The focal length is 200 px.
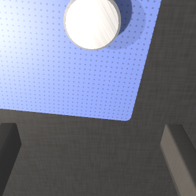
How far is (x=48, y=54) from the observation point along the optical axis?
359 mm

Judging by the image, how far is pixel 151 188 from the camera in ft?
1.90

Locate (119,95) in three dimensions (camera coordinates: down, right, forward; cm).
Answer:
(-0.4, 4.2, 40.7)

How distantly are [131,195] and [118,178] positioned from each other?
0.287 ft

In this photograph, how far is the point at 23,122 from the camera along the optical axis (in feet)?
1.47

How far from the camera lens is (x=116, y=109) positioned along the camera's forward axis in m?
0.43

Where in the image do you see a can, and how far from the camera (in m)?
[92, 19], 0.292 m

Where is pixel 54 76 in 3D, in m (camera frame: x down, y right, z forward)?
(-0.041, -0.083, 0.384)

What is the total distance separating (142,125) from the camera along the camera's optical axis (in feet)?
1.48

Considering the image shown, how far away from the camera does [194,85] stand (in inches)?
15.46

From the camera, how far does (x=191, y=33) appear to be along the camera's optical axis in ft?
1.11

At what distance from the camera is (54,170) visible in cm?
54.4

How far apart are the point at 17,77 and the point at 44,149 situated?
0.668ft
